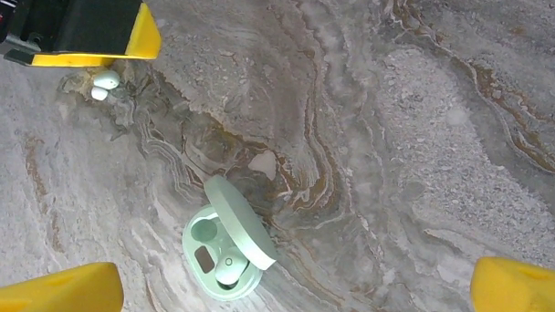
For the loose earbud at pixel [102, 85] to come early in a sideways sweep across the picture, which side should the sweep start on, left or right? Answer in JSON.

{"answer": "left"}

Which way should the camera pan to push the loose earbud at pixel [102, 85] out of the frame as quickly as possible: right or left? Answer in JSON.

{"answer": "right"}

